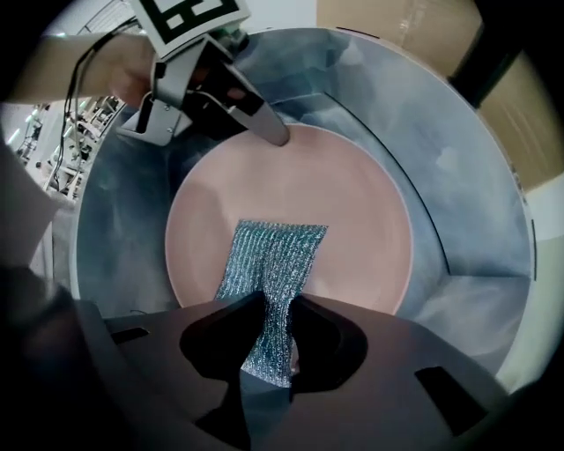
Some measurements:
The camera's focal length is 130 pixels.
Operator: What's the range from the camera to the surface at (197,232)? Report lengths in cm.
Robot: 13.6cm.
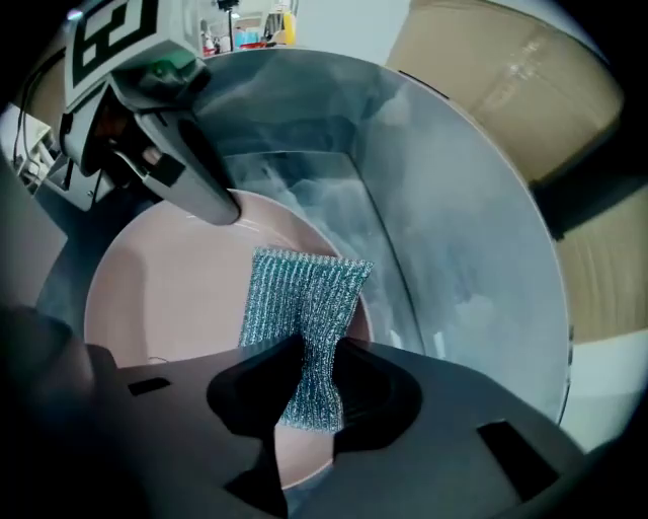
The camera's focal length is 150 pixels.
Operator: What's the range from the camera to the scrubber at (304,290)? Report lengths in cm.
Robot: 11.3cm.
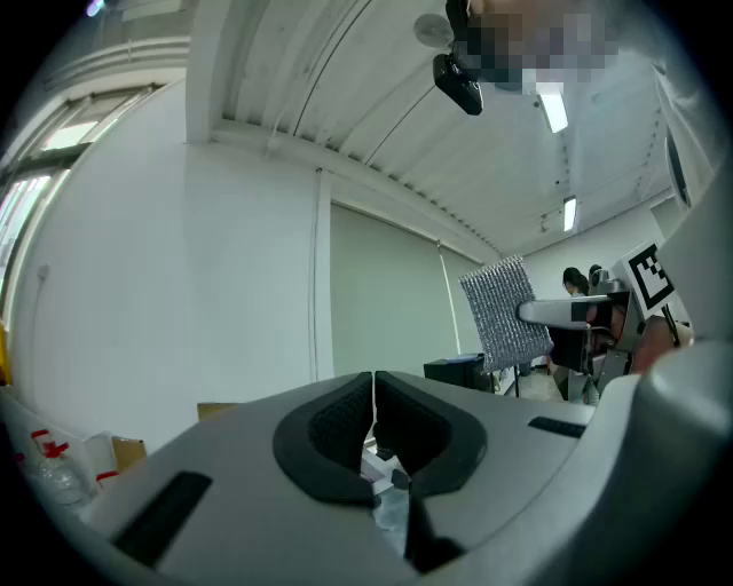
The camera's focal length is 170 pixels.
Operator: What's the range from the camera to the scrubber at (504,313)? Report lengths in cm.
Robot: 18.7cm.
